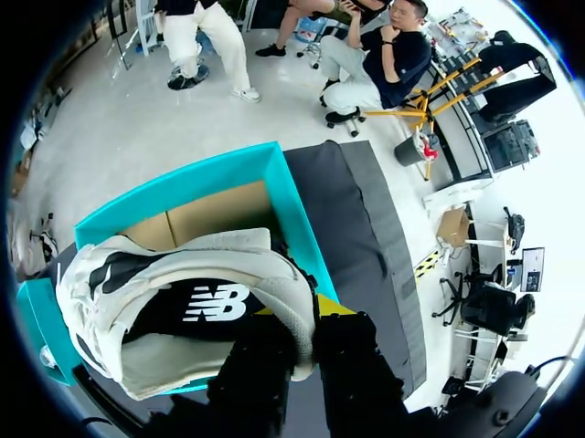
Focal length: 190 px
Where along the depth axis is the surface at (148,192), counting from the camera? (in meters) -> 0.197 m
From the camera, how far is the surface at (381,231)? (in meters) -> 0.467 m
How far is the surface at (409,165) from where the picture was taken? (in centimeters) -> 159.6 cm
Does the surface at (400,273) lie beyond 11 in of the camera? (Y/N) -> Y
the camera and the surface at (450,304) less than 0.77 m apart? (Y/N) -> N
